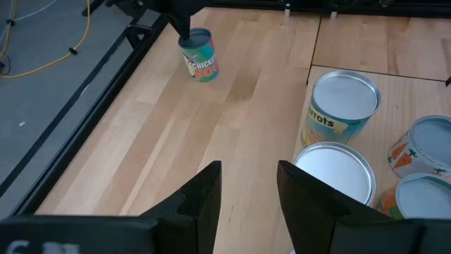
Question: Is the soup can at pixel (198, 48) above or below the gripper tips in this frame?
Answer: Above

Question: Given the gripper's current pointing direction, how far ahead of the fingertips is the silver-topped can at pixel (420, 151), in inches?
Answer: 4.8 inches

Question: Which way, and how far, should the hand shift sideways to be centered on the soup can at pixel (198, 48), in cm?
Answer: 6.5 centimetres left

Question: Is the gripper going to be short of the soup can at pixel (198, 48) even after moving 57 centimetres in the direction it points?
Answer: No

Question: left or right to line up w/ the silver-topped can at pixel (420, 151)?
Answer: Right

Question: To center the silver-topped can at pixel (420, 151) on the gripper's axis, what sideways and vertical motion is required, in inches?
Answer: 7.7 inches right; 1.9 inches down

